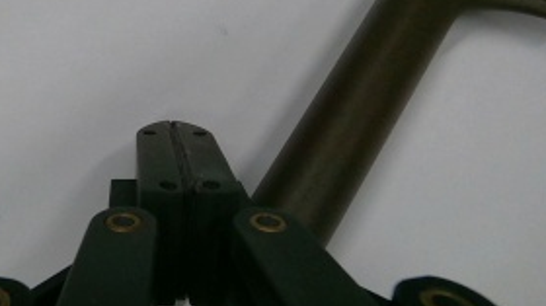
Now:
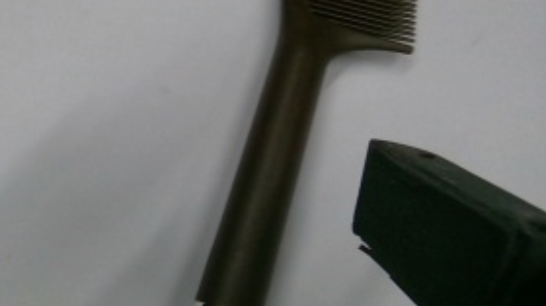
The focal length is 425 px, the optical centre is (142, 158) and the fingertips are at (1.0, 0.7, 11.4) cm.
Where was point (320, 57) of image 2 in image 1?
[451, 5]
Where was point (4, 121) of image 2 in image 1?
[20, 55]
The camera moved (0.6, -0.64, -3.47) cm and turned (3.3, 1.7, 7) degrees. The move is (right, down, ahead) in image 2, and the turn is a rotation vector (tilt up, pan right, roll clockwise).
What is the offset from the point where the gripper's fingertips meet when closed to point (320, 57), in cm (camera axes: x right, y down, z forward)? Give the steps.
Match in image 1: (451, 5)
Lens distortion: small
Without the rotation = (451, 5) rotated by (-3.3, -1.7, -7) degrees = (408, 1)
Parallax in x = 408 − 320 = 88 px
Pixels from centre = 408 − 142 = 266 px
Depth = (focal length × move right − pixels from centre × move ahead) / parallax = (425 × 0.6 − 266 × (-3.47)) / 88 = (255 − (-923.02)) / 88 = 1178.02 / 88 = 13.4 cm
Right of the camera = (x − centre x) × depth / focal length = (320 − 142) × 13.4 / 425 = 5.6 cm
Down from the camera = (y − centre y) × depth / focal length = (57 − 158) × 13.4 / 425 = -3.2 cm
From the fingertips = (right, down, depth) − fingertips = (5.6, -3.2, 13.4) − (1.0, 0.7, 11.4) = (4.6, -3.9, 2.0) cm
Between the fingers? no
